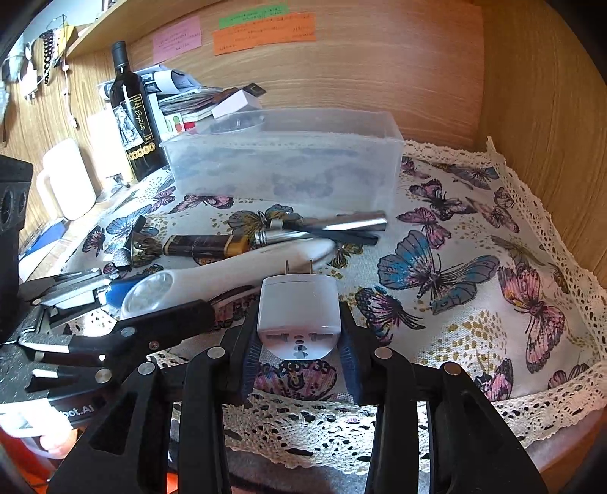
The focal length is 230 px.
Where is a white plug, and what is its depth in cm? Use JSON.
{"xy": [298, 319], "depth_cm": 9.3}
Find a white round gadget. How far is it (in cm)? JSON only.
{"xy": [165, 288], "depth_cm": 11.5}
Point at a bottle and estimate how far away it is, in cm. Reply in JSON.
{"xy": [140, 138], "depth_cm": 30.2}
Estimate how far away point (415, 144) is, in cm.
31.4
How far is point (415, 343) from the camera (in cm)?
10.5
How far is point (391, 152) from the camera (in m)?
0.161
